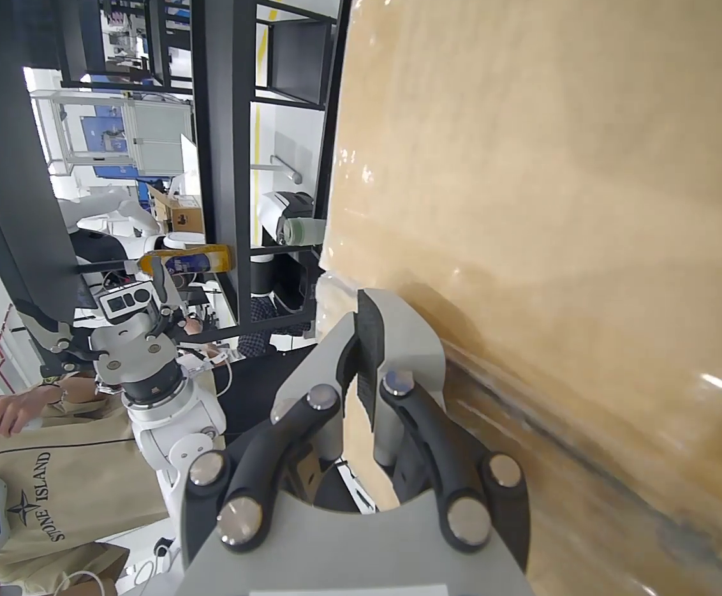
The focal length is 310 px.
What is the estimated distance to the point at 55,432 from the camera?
0.639 metres

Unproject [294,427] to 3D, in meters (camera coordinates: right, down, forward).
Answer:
(-0.016, 0.031, 0.074)

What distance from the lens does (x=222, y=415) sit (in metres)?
0.409

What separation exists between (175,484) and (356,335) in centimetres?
41.5

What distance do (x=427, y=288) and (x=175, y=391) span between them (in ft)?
1.133

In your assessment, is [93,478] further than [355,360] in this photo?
Yes

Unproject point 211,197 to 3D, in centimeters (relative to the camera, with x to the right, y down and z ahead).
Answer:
(-34.8, -22.6, 70.7)

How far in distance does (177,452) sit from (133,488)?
441mm

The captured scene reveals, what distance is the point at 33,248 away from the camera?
0.480 meters

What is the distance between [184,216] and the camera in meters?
1.308

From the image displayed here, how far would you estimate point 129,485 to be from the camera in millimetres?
642

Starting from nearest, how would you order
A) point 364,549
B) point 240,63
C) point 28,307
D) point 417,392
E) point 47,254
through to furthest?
point 364,549 < point 417,392 < point 28,307 < point 240,63 < point 47,254

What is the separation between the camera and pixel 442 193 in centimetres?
11.3

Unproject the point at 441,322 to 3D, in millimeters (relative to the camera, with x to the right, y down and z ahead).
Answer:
(30, 11, 119)

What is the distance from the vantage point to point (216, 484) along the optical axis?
0.065 metres

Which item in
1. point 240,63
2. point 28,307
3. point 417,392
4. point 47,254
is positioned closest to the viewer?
point 417,392

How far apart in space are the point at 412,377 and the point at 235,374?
33.01 inches

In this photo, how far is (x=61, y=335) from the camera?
10.38 inches

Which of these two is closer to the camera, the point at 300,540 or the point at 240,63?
the point at 300,540

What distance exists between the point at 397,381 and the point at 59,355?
1.114 feet

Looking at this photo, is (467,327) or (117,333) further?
(117,333)

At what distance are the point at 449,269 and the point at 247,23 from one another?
46.9cm

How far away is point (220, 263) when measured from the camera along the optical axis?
26.71 inches
